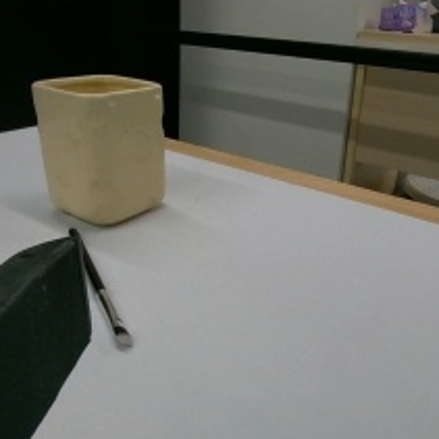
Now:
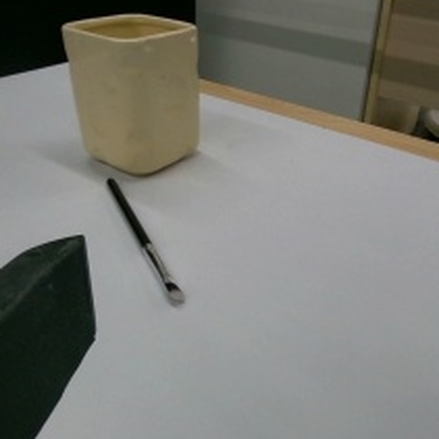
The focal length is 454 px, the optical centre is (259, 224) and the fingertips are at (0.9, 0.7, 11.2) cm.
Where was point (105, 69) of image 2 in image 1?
[70, 122]
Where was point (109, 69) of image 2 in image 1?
[74, 122]
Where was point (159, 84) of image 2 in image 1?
[122, 136]
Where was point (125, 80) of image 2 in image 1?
[90, 132]
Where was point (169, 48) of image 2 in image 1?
[133, 104]
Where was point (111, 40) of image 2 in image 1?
[76, 95]
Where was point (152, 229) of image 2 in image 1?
[108, 275]
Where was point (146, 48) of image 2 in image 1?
[110, 103]
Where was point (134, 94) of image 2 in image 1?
[96, 145]
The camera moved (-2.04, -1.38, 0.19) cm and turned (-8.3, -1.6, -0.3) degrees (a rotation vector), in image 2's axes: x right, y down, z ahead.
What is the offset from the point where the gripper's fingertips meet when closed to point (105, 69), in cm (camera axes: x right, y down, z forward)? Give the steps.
Same point in image 1: (70, 122)
Lens distortion: small
Corrected for the turn = (70, 122) rotated by (8.3, 1.6, 0.3) degrees = (77, 51)
Disparity in x = 77 − 105 = -28 px
Pixels from centre = 77 − 259 = -182 px
Depth = (focal length × move right − pixels from centre × move ahead) ÷ disparity = (454 × (-2.04) − (-182) × 0.19) ÷ (-28) = (-926.16 − (-34.58)) ÷ (-28) = -891.58 ÷ (-28) = 31.8 cm
Right of the camera = (x − centre x) × depth ÷ focal length = (105 − 259) × 31.8 ÷ 454 = -10.8 cm
Down from the camera = (y − centre y) × depth ÷ focal length = (69 − 224) × 31.8 ÷ 454 = -10.9 cm
Offset = (right, down, depth) − fingertips = (-10.8, -10.9, 31.8) − (0.9, 0.7, 11.2) = (-11.7, -11.6, 20.6) cm
Would the fingertips close on that exact spot? no
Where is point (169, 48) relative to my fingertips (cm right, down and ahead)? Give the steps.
Same point in image 1: (133, 104)
Lens distortion: small
Corrected for the turn = (133, 104) rotated by (8.3, 1.6, 0.3) degrees = (141, 31)
Disparity in x = 141 − 169 = -28 px
Pixels from centre = 141 − 259 = -118 px
Depth = (focal length × move right − pixels from centre × move ahead) ÷ disparity = (454 × (-2.04) − (-118) × 0.19) ÷ (-28) = (-926.16 − (-22.42)) ÷ (-28) = -903.74 ÷ (-28) = 32.3 cm
Right of the camera = (x − centre x) × depth ÷ focal length = (169 − 259) × 32.3 ÷ 454 = -6.4 cm
Down from the camera = (y − centre y) × depth ÷ focal length = (48 − 224) × 32.3 ÷ 454 = -12.5 cm
Offset = (right, down, depth) − fingertips = (-6.4, -12.5, 32.3) − (0.9, 0.7, 11.2) = (-7.3, -13.2, 21.1) cm
Would the fingertips close on that exact spot? no
